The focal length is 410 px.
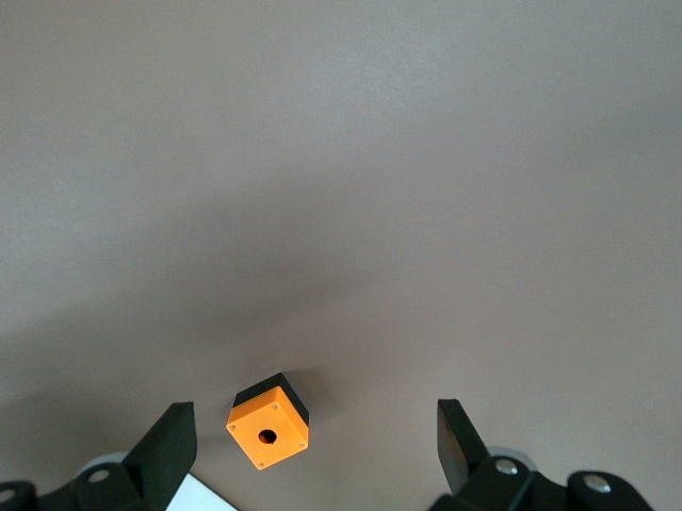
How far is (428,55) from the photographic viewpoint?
1.457 ft

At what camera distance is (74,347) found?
0.521 m

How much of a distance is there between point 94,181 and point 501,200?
0.474 m

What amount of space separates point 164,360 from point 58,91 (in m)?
0.335

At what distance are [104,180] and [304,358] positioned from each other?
0.320 m

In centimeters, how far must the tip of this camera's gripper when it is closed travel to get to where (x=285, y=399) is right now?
37.0

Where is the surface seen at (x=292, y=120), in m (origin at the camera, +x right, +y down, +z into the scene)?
(-0.057, -0.152, 0.457)

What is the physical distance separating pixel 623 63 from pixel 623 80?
1.8 cm

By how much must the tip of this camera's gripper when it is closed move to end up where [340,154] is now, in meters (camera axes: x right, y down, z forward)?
(0.007, -0.176, 0.306)

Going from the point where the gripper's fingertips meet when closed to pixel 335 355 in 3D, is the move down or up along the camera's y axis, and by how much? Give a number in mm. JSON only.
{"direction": "down", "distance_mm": 69}

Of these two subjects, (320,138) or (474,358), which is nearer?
(320,138)

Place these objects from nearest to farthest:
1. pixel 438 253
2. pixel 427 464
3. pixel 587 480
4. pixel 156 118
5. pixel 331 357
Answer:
pixel 587 480 < pixel 156 118 < pixel 438 253 < pixel 331 357 < pixel 427 464

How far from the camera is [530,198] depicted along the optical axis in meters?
0.494

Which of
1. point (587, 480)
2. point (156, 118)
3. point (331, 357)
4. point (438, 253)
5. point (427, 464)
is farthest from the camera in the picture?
point (427, 464)

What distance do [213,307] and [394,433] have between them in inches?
12.15

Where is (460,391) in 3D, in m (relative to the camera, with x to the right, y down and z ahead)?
(0.162, 0.185, 0.567)

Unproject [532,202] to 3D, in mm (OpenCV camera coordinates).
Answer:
(228, -66, 495)

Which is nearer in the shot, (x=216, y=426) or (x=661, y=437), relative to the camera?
(x=216, y=426)

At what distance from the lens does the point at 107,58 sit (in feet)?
1.413

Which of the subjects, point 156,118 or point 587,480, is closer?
point 587,480

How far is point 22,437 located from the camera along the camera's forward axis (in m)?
0.553

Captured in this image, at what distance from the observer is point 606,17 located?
0.441 meters

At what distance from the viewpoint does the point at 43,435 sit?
1.819 ft

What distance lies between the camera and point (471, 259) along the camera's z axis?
0.512 m

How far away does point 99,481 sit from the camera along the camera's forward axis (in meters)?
0.101

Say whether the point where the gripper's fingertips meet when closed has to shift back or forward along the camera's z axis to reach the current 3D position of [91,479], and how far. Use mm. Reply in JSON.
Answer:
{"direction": "back", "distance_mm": 64}

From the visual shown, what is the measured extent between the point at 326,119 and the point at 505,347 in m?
0.374
